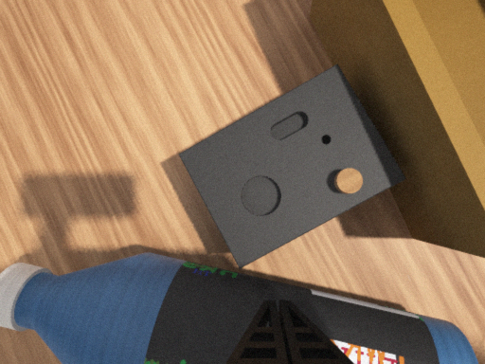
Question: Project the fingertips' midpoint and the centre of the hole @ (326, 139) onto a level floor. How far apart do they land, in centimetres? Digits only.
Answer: 6.0

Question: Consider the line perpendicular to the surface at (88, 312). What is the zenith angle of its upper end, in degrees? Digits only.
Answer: 35

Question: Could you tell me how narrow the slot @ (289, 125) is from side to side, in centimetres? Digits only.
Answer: 0.8

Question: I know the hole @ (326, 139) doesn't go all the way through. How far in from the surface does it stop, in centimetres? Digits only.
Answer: 0.6

